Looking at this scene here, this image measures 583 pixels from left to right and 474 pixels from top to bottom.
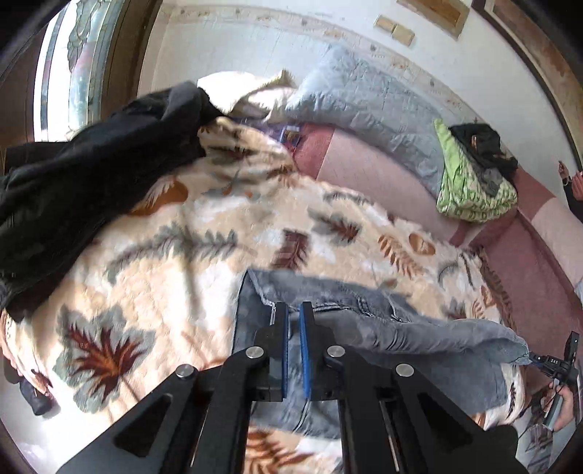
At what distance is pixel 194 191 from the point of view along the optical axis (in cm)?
37.7

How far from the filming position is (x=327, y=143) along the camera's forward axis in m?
0.648

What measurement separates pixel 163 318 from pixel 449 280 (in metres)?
0.691

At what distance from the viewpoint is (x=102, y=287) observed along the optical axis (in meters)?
0.201

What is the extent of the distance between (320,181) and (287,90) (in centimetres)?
35.2

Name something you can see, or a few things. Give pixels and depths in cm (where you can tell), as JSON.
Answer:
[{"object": "leaf-print fleece blanket", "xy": [163, 255], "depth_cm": 27.3}, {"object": "jeans", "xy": [364, 321]}, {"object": "grey quilted pillow", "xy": [372, 106], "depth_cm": 56.3}, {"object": "black garment", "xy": [90, 175]}]

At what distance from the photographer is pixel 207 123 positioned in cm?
59.6

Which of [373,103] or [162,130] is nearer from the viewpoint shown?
[162,130]

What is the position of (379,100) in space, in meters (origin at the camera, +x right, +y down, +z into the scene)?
(0.295, -0.499, 0.574)

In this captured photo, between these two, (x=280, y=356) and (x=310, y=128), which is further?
(x=310, y=128)

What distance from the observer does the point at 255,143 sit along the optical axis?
604mm

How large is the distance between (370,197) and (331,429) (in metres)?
0.693

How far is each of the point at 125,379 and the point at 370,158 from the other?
0.793 m

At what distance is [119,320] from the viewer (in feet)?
0.617

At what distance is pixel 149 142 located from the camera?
302mm

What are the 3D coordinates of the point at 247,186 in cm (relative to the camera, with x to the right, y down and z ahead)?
(-9.2, -14.0, 46.6)

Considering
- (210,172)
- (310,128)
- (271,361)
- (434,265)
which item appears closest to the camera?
(271,361)

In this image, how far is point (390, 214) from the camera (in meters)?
0.712
